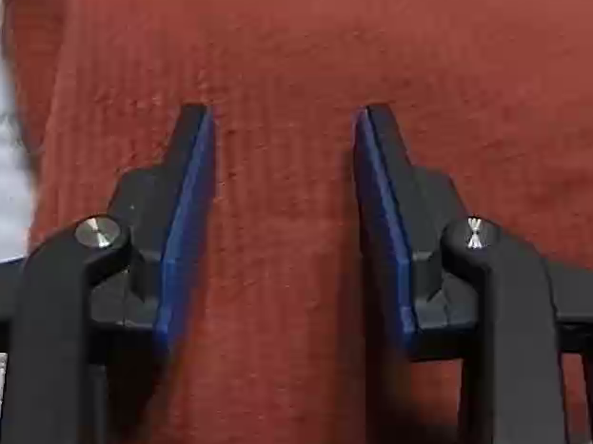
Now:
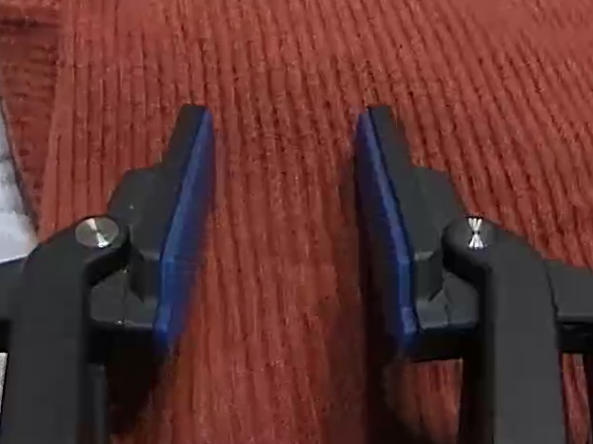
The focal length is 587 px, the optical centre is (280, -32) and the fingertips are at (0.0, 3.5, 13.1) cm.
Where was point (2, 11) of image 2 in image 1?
out of view
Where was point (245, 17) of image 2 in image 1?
out of view
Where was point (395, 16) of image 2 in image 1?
out of view
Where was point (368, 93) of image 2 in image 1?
[369, 59]
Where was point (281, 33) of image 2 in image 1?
out of view
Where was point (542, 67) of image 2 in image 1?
[541, 36]
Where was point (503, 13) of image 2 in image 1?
out of view
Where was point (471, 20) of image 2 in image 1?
out of view
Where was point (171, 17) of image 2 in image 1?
out of view
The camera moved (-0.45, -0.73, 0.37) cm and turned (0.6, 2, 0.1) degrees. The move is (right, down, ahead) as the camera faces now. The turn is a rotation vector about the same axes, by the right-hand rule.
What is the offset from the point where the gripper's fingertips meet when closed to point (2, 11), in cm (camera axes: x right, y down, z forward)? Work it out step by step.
Match in image 1: out of view, so can't triangulate
Estimated depth ≈ 14.3 cm
Right of the camera ≈ -7.4 cm
Down from the camera ≈ 1.1 cm
From the fingertips = (right, down, depth) − fingertips = (-7.4, 1.1, 14.3) − (0.0, 3.5, 13.1) = (-7.4, -2.4, 1.2) cm
Between the fingers? no
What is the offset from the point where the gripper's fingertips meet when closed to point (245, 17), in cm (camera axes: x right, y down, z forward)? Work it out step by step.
Match in image 1: out of view, so can't triangulate
Estimated depth ≈ 15.0 cm
Right of the camera = (x − centre x) × depth / focal length = (245 − 280) × 15.0 / 587 = -0.9 cm
Down from the camera = (y − centre y) × depth / focal length = (17 − (-32)) × 15.0 / 587 = 1.3 cm
From the fingertips = (right, down, depth) − fingertips = (-0.9, 1.3, 15.0) − (0.0, 3.5, 13.1) = (-0.9, -2.2, 1.9) cm
Between the fingers? no
